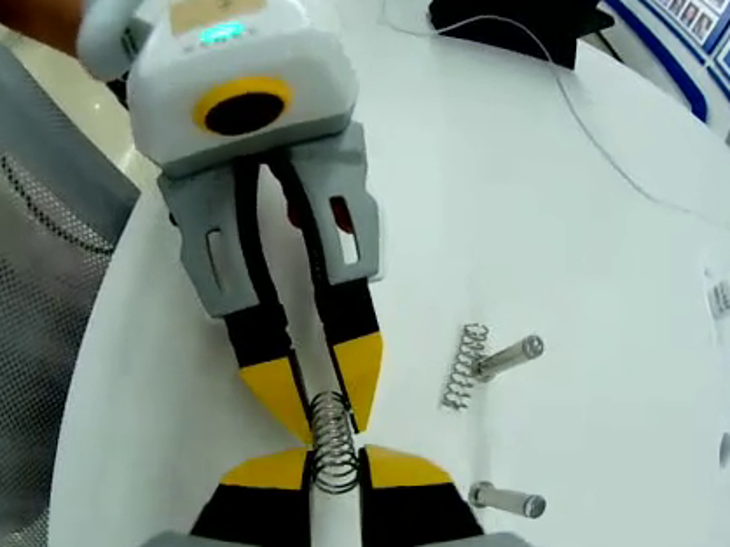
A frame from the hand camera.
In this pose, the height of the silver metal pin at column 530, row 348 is 2.3 inches.
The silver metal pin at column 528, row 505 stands 2.3 inches high.
